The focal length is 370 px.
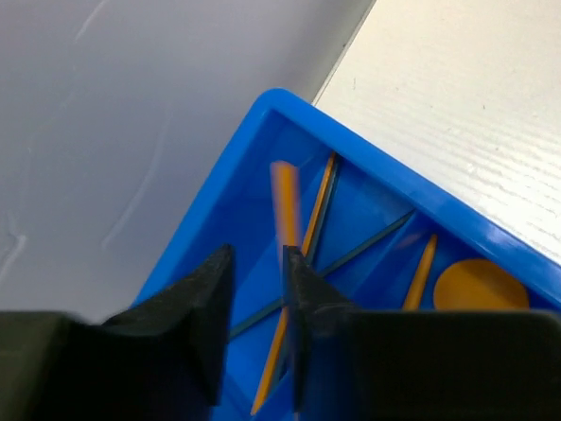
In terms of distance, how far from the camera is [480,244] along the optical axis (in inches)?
5.03

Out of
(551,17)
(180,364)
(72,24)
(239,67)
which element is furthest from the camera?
(239,67)

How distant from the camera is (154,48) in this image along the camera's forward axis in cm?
19.8

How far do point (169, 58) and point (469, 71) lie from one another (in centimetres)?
17.1

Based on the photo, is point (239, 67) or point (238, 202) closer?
point (238, 202)

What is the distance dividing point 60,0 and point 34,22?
1.4cm

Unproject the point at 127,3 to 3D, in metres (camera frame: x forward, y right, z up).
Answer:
(0.177, -0.074, 0.100)

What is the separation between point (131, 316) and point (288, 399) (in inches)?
7.03

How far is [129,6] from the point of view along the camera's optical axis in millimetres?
178

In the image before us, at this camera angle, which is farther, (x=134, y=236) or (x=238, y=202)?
(x=134, y=236)

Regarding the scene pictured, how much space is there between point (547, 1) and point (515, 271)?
164 mm

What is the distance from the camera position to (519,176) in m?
0.196

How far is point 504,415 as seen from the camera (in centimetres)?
3.0

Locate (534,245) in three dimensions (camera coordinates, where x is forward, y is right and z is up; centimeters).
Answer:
(19.0, 12.9, -1.8)

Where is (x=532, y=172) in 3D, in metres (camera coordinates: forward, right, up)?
(0.193, 0.130, 0.020)

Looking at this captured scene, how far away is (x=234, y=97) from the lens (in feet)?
0.841

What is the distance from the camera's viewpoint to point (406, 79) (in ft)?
0.762

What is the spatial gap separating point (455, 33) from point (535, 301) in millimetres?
155

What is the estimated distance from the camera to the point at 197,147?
0.843 ft

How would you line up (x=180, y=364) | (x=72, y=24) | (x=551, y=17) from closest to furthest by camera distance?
(x=180, y=364), (x=72, y=24), (x=551, y=17)

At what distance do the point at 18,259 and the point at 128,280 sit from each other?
0.272 ft

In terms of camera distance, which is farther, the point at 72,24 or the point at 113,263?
the point at 113,263

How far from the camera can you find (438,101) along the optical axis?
0.221 metres
